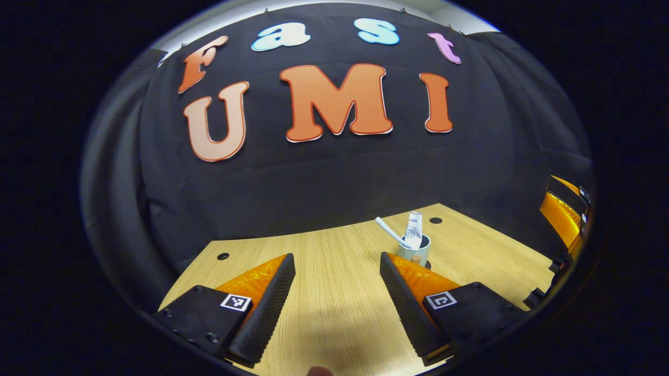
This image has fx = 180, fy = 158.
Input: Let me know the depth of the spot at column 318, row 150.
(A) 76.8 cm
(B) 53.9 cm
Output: (B) 53.9 cm
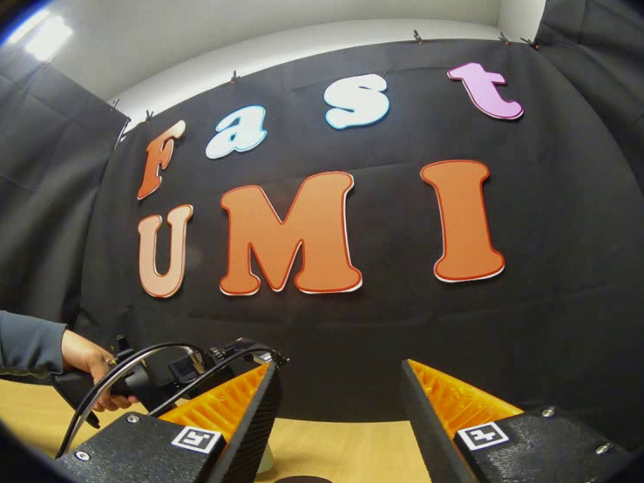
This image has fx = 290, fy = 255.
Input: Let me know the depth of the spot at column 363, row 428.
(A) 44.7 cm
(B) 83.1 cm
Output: (A) 44.7 cm
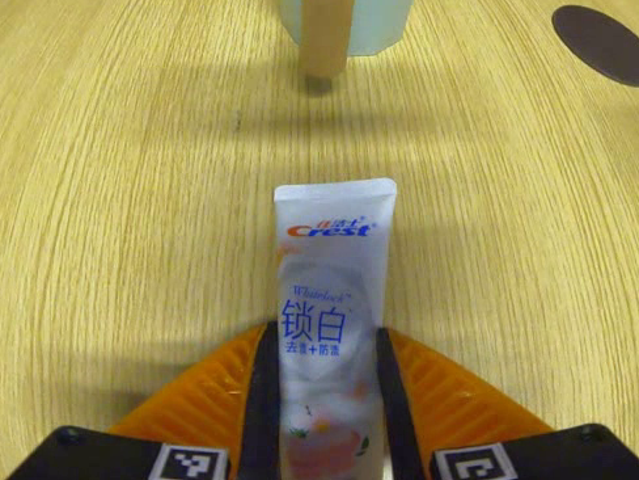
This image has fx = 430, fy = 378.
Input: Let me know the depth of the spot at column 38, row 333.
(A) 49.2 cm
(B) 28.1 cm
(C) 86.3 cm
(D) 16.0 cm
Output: (D) 16.0 cm
